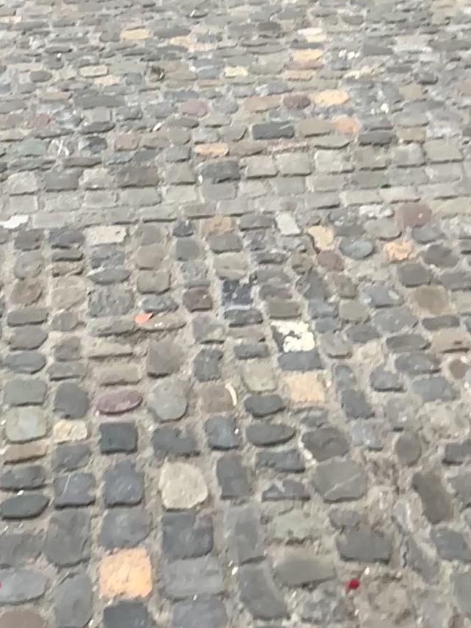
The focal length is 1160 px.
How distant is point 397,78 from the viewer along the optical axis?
3.72 m

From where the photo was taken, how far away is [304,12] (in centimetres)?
420

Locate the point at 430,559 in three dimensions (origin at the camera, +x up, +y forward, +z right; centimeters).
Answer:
(-42, 201, 33)

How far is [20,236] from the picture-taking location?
2.94 meters

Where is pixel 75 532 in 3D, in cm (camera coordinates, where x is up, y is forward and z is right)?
(-39, 206, -28)

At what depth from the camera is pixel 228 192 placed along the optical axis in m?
3.12

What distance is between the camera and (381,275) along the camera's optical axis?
277cm

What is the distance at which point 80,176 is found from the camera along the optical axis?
3.21m

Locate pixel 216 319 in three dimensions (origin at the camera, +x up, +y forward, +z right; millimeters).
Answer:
(-11, 2629, -42)

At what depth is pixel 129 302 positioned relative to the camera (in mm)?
2689

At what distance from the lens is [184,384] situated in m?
2.42

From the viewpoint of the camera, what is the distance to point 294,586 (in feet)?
6.42

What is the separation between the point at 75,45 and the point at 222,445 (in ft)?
7.12
